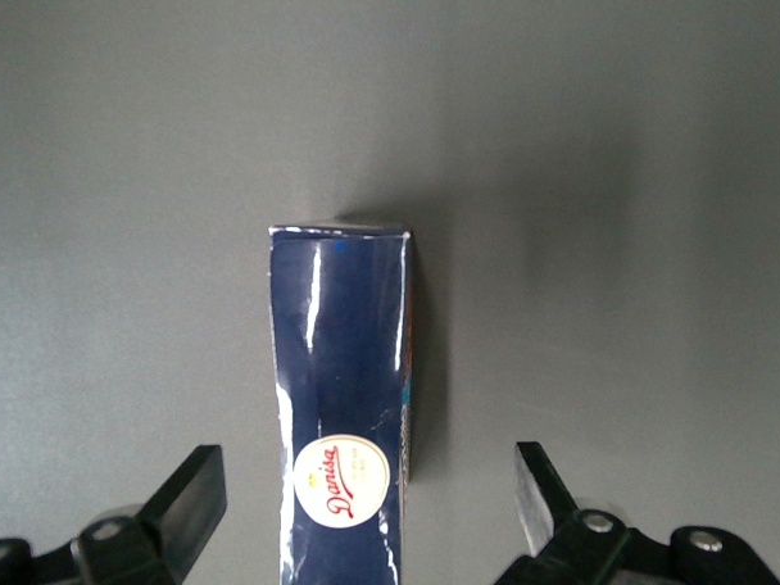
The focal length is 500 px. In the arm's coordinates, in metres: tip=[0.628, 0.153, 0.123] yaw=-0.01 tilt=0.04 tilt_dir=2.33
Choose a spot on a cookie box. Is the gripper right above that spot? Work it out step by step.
Cookie box: at (344, 418)
Going straight down, the gripper lands at: (364, 443)
Offset right in the image: about -0.004 m
Offset up in the image: about 0.016 m
Image right, in the arm's axes = (cos(yaw), sin(yaw)) = (cos(-0.01), sin(-0.01)) = (1.000, -0.010)
Image up, in the arm's axes = (-sin(yaw), cos(yaw)) = (0.010, 1.000)
Move = offset right * image right + offset up * image up = -0.004 * (1.000, -0.010) + 0.016 * (0.010, 1.000) = (-0.004, 0.016) m
Target = tip + move = (0.628, 0.153) + (-0.004, 0.016) = (0.624, 0.169) m
Distance to move = sqrt((-0.004)^2 + 0.016^2) = 0.016 m
Lined up (within 0.02 m)? 0.016 < 0.02, so yes
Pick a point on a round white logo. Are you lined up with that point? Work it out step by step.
Round white logo: at (344, 479)
Going straight down, the gripper lands at: (364, 443)
Offset right in the image: about -0.004 m
Offset up in the image: about -0.004 m
Image right, in the arm's axes = (cos(yaw), sin(yaw)) = (cos(-0.01), sin(-0.01)) = (1.000, -0.010)
Image up, in the arm's axes = (-sin(yaw), cos(yaw)) = (0.010, 1.000)
Move = offset right * image right + offset up * image up = -0.004 * (1.000, -0.010) + (-0.004) * (0.010, 1.000) = (-0.004, -0.004) m
Target = tip + move = (0.628, 0.153) + (-0.004, -0.004) = (0.624, 0.149) m
Distance to move = sqrt((-0.004)^2 + (-0.004)^2) = 0.006 m
Lined up (within 0.02 m)? 0.006 < 0.02, so yes
